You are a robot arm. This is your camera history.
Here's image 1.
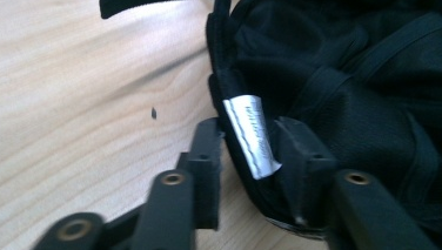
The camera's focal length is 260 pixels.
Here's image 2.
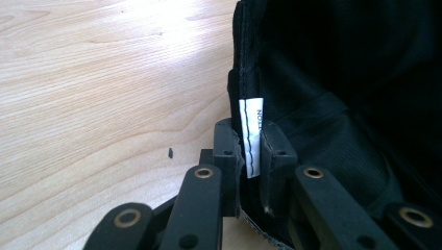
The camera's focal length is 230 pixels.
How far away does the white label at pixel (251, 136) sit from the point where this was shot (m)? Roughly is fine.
approximately 0.09 meters
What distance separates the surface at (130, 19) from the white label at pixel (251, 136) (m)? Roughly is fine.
approximately 0.18 meters
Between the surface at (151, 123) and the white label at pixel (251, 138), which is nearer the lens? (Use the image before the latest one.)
the white label at pixel (251, 138)
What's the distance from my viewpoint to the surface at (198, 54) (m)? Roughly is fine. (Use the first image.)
approximately 0.17 meters
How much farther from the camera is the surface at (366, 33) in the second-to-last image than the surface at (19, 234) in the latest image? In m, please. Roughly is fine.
0.06 meters
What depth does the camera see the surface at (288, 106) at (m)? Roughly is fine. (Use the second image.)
approximately 0.13 meters
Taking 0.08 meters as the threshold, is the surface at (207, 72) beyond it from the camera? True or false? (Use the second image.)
true
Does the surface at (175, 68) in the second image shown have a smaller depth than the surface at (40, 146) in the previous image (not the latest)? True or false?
false
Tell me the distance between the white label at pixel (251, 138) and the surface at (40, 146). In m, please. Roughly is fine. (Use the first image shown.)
approximately 0.11 meters
